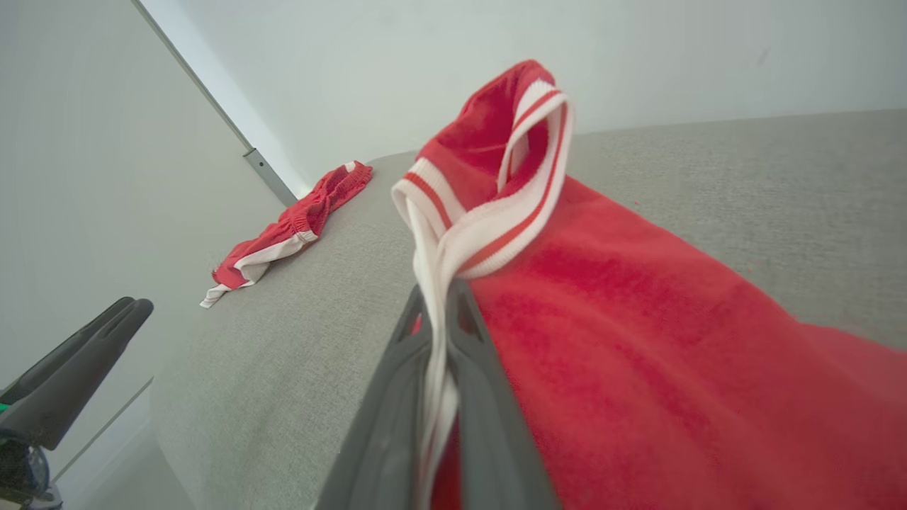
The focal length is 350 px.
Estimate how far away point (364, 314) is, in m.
0.292
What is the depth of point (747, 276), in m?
0.180
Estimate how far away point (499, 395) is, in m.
0.068
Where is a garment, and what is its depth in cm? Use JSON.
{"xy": [294, 232], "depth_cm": 40.9}
